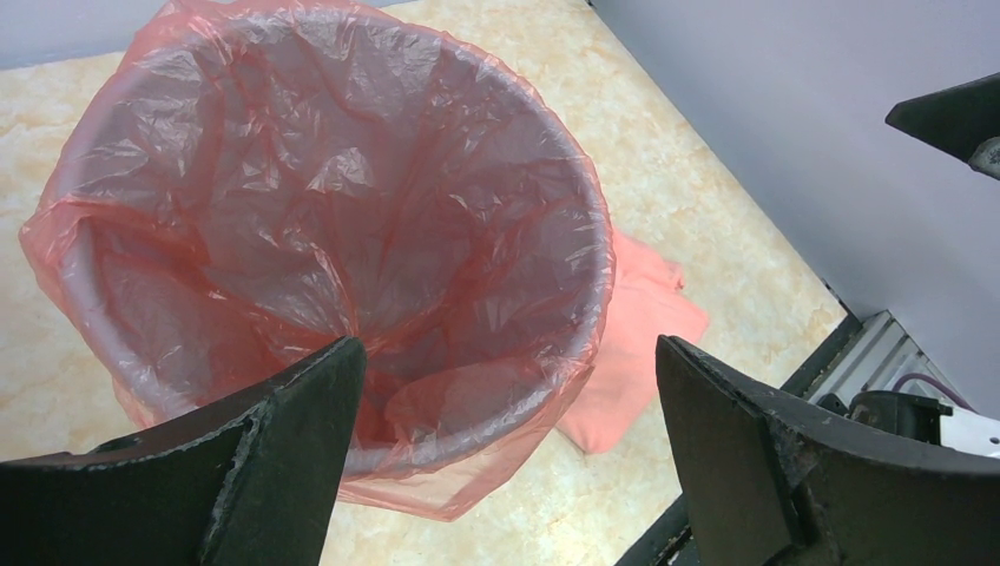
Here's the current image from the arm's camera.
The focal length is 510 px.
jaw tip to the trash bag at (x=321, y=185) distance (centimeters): 23.9
